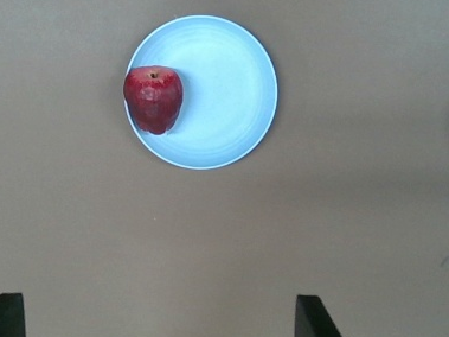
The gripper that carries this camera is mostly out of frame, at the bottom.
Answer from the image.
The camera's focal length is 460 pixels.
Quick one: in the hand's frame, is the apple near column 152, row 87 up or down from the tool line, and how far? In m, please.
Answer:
0.102 metres up
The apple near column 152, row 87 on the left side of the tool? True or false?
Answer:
True
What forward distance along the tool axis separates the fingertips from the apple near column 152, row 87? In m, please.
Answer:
0.402 metres
